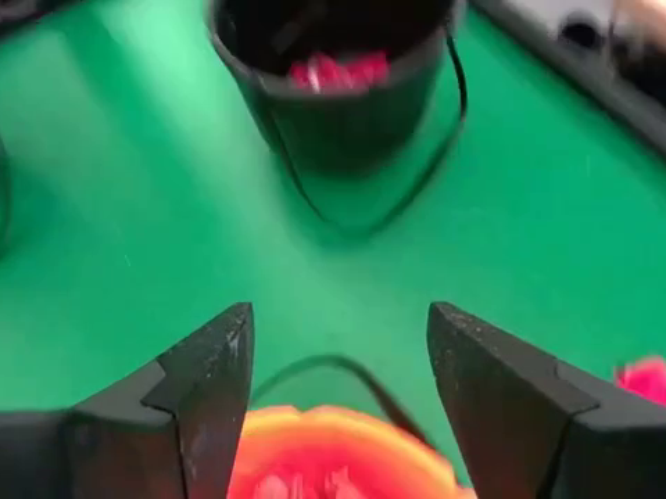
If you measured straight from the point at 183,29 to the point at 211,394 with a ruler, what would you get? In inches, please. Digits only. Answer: 20.9
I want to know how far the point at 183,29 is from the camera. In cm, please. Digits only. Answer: 49.9
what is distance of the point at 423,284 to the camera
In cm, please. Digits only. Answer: 36.0
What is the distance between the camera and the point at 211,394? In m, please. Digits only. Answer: 0.070
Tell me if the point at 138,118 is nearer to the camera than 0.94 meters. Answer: yes
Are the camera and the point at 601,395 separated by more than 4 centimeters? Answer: yes
